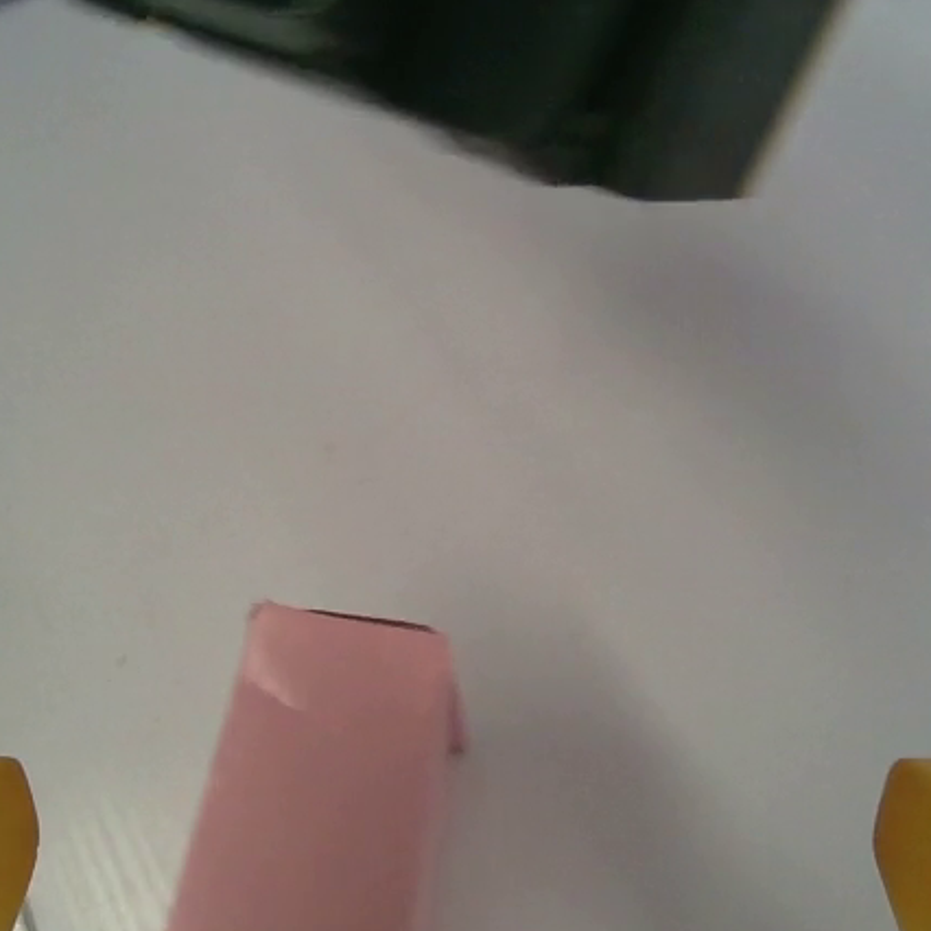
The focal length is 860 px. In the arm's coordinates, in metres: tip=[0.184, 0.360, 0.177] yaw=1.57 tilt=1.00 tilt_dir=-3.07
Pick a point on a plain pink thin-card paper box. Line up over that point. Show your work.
Plain pink thin-card paper box: pixel (313, 842)
Where the gripper would land: (528, 903)
Error right in the picture ≈ -0.034 m
Error up in the picture ≈ 0.004 m
Picture right, in the arm's axes = (cos(yaw), sin(yaw)) = (cos(1.57), sin(1.57)) = (0.001, 1.000)
Picture up, in the arm's axes = (-sin(yaw), cos(yaw)) = (-1.000, 0.001)
Move = error right * picture right + error up * picture up = -0.034 * (0.001, 1.000) + 0.004 * (-1.000, 0.001) = (-0.004, -0.034) m
Goal = tip + move = (0.184, 0.360) + (-0.004, -0.034) = (0.180, 0.326) m
Distance to move = sqrt((-0.004)^2 + (-0.034)^2) = 0.034 m
Lined up before the move (within 0.02 m)? 0.034 >= 0.02, so no
